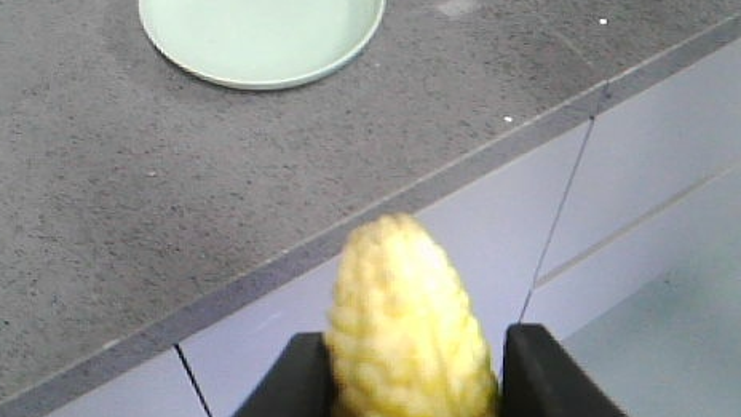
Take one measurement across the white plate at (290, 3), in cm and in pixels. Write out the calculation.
Real size ~ 19.1 cm
Edge pixels: (139, 3), (384, 3)
Size in the image = 384 - 139 = 245 px
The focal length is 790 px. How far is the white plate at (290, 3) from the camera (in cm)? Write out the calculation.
Distance from the camera = focal length * real size / size in the image = 790 * 19.1 / 245 = 61.6 cm
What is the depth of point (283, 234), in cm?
54.0
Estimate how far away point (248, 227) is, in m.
0.541
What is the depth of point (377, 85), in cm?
62.1
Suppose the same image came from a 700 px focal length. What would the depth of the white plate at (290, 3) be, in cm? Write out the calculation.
Distance from the camera = focal length * real size / size in the image = 700 * 19.1 / 245 = 54.6 cm
